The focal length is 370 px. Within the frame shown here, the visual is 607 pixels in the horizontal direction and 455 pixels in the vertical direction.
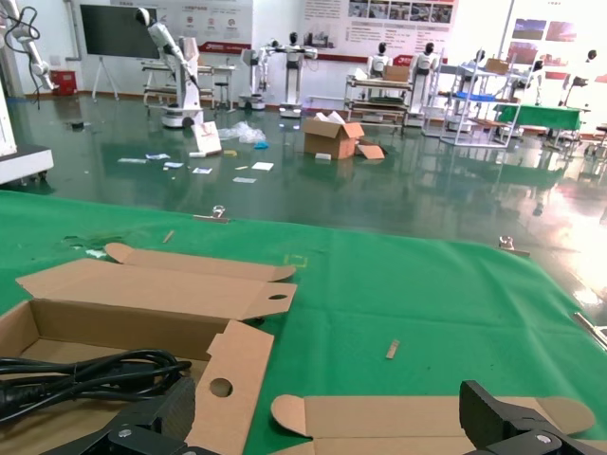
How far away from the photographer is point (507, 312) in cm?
53.1

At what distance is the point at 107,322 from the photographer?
1.327 ft

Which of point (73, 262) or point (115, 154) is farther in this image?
point (115, 154)

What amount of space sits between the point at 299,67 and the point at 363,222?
404.6 centimetres

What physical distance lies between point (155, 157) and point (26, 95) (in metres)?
3.42

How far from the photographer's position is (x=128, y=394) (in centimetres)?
35.2

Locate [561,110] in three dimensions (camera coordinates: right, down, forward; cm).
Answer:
(316.8, -147.9, 453.9)

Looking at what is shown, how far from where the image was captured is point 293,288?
0.50 metres

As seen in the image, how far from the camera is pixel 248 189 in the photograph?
10.878 ft

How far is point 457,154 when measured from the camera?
15.221ft

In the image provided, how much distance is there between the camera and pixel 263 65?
6007mm

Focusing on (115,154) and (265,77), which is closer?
(115,154)

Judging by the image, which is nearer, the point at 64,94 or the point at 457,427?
the point at 457,427

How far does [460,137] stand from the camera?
5245 mm

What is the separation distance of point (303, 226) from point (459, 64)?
5.62 m

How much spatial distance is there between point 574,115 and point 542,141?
43.69 inches

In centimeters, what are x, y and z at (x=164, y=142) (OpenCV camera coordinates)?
(-169.8, -105.3, 446.2)

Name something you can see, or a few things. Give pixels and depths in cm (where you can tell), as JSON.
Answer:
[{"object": "cable", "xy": [84, 374]}, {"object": "plain lid", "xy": [399, 418], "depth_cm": 35.6}]
